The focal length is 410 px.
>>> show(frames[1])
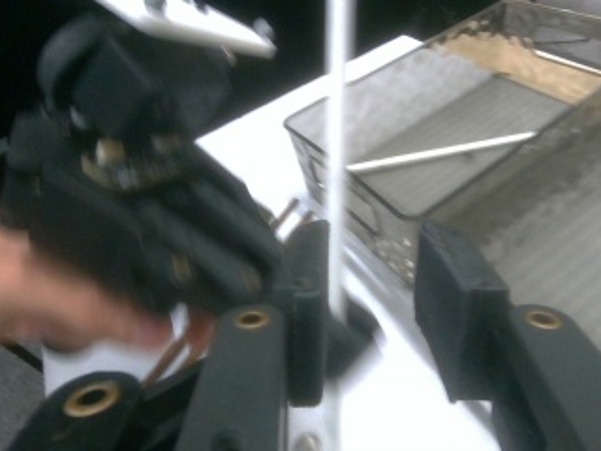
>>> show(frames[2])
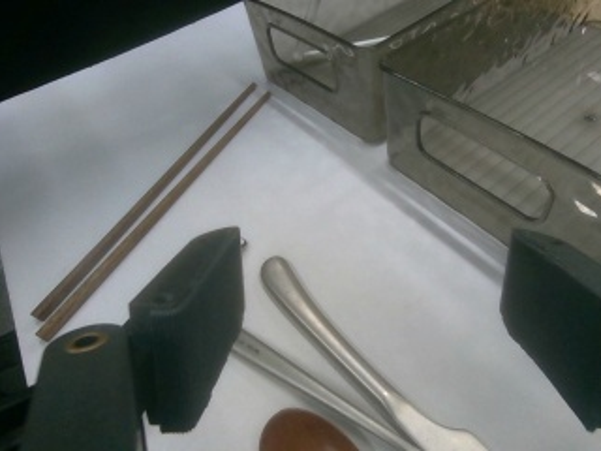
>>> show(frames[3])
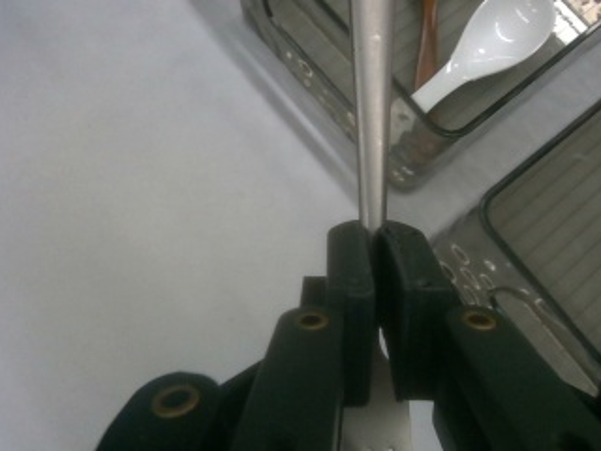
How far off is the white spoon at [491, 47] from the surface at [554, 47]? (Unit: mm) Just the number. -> 54
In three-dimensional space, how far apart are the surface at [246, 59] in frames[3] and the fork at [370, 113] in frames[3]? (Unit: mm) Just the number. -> 181
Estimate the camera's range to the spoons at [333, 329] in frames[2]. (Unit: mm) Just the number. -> 215
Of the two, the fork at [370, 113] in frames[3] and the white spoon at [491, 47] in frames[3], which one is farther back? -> white spoon
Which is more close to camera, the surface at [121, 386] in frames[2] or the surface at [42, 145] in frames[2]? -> surface at [121, 386] in frames[2]
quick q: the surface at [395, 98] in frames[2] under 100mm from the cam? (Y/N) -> N
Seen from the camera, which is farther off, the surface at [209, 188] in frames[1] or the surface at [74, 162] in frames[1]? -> surface at [209, 188] in frames[1]
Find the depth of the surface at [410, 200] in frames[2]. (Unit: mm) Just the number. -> 261
